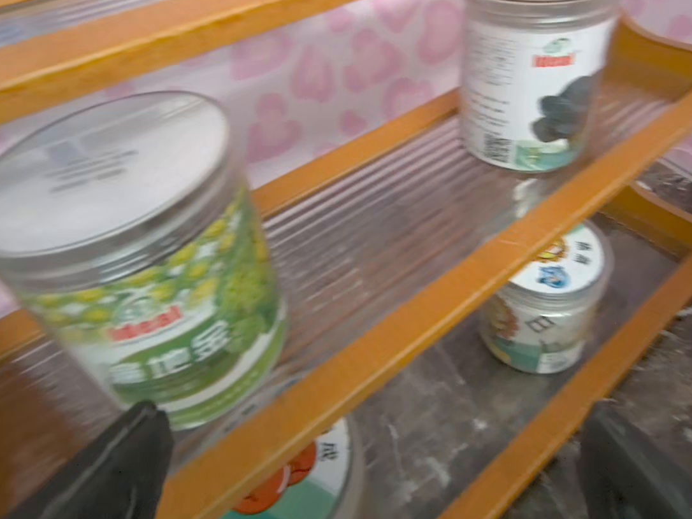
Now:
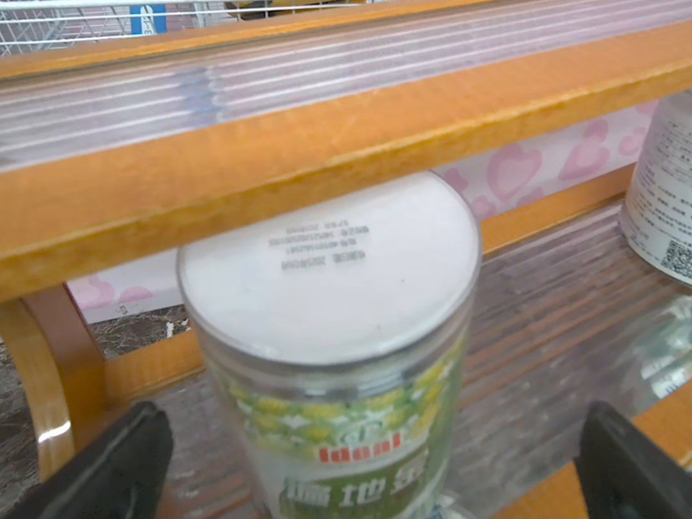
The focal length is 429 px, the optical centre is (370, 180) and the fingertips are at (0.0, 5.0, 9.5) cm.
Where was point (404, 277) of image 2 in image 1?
[153, 178]
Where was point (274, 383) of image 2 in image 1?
[34, 278]
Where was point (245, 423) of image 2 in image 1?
[45, 324]
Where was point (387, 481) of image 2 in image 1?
[187, 350]
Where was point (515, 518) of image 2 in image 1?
[329, 368]
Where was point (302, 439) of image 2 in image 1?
[89, 324]
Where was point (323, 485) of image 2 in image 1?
[130, 362]
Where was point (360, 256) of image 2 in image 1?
[121, 172]
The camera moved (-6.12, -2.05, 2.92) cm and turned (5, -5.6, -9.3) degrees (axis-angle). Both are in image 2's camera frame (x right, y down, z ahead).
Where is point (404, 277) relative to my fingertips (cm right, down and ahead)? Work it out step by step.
In image 1: (153, 178)
Lens distortion: small
Without the rotation = (153, 178) rotated by (-5, 5.6, 9.3) degrees = (203, 184)
Disparity in x = 203 - 404 = -201 px
Pixels from centre = 203 - 370 = -167 px
Depth = (focal length × move right - pixels from centre × move ahead) / disparity = (429 × (-6.12) - (-167) × 2.92) / (-201) = (-2625.48 - (-487.64)) / (-201) = -2137.84 / (-201) = 10.6 cm
Right of the camera = (x - centre x) × depth / focal length = (404 - 370) × 10.6 / 429 = 0.8 cm
Down from the camera = (y - centre y) × depth / focal length = (277 - 180) × 10.6 / 429 = 2.4 cm
From the fingertips = (right, down, depth) - fingertips = (0.8, 2.4, 10.6) - (0.0, 5.0, 9.5) = (0.8, -2.6, 1.1) cm
Is that point where the fingertips would close? no
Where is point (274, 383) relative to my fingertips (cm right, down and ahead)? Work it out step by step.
In image 1: (34, 278)
Lens distortion: small
Without the rotation = (34, 278) rotated by (-5, 5.6, 9.3) degrees = (78, 260)
Disparity in x = 78 - 274 = -196 px
Pixels from centre = 78 - 370 = -292 px
Depth = (focal length × move right - pixels from centre × move ahead) / disparity = (429 × (-6.12) - (-292) × 2.92) / (-196) = (-2625.48 - (-852.64)) / (-196) = -1772.84 / (-196) = 9.0 cm
Right of the camera ≈ -2.0 cm
Down from the camera ≈ 4.0 cm
From the fingertips = (right, down, depth) - fingertips = (-2.0, 4.0, 9.0) - (0.0, 5.0, 9.5) = (-2.0, -1.0, -0.5) cm
Is that point where the fingertips would close? maybe
